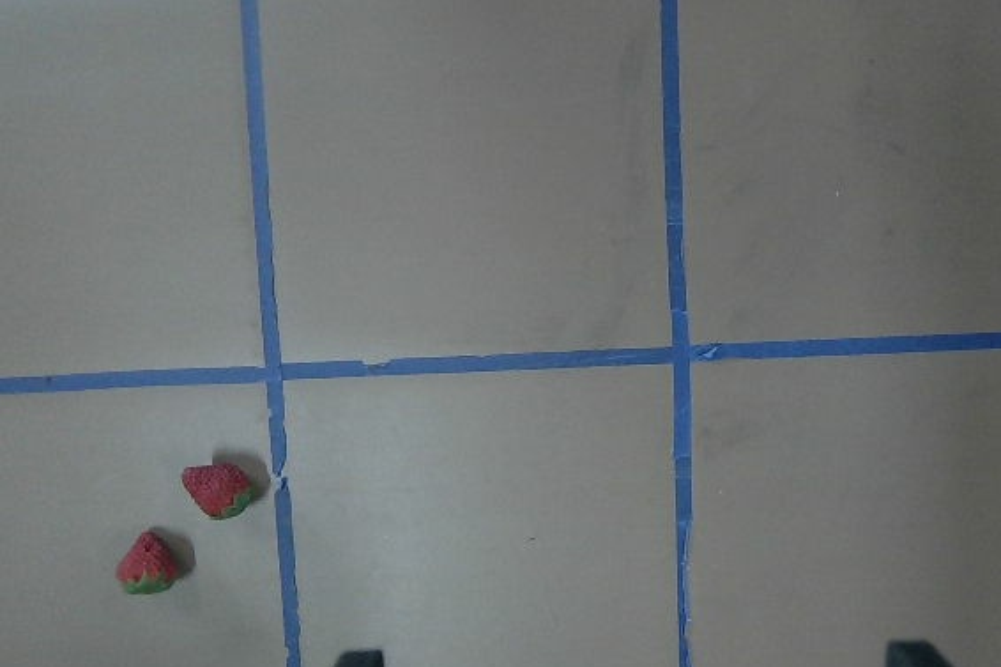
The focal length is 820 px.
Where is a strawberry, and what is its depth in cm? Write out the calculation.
Location: (218, 489)
Edge pixels: (214, 464), (221, 516)
Apparent size = √((221 − 214)² + (516 − 464)²) = 52 px
Physical size ≈ 3.1 cm
Depth = focal length × physical size / apparent size = 820 × 3.1 / 52 = 48.9 cm
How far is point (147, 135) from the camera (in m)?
0.478
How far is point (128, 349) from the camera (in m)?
0.492
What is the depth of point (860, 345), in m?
0.483
